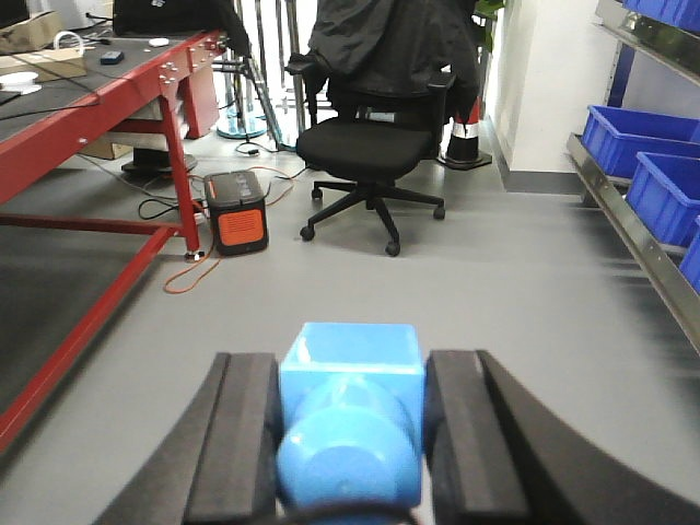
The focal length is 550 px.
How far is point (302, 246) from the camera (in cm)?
222.0
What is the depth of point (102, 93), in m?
1.471
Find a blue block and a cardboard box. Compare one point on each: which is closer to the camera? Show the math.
Blue block: pixel (351, 377), depth ≈ 10.4 cm
Cardboard box: pixel (30, 35), depth ≈ 172.3 cm
Depths: 10.4 < 172.3
Answer: blue block
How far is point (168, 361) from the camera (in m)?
1.685
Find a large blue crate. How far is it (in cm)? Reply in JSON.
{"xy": [664, 190], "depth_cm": 156.7}
